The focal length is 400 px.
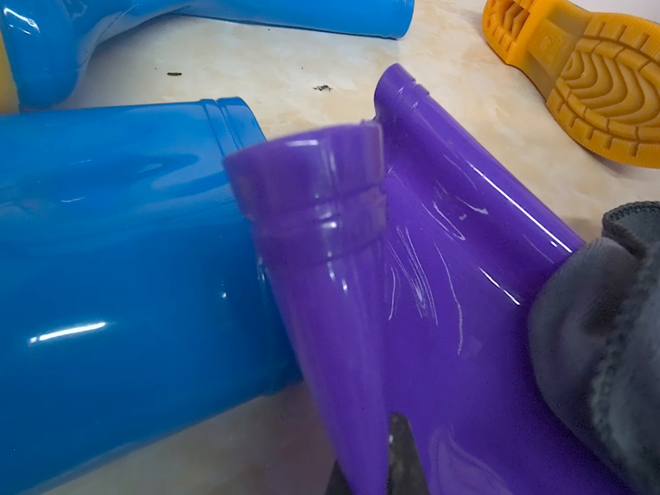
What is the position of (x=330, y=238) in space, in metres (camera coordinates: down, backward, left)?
(-0.002, -0.065, 0.000)

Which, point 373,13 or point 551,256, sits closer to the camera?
point 551,256

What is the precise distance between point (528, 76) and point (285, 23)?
222 mm

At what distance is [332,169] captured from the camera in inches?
2.48

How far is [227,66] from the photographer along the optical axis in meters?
0.249

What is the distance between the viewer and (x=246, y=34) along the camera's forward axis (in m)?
0.277

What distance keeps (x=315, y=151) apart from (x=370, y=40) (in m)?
0.298

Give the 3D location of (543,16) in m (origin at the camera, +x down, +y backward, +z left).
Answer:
(-0.187, -0.316, -0.185)

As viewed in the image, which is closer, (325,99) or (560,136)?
(325,99)

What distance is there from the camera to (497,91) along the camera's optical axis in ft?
1.036

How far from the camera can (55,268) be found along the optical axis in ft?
0.358

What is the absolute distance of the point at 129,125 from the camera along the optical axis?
0.510 feet

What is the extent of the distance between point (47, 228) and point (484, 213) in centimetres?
13.7

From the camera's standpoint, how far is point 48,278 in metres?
0.108

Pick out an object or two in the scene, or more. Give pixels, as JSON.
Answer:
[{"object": "purple boot", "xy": [441, 311]}]

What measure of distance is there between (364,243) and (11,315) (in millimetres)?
89

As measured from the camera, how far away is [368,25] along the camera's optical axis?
30.7 cm
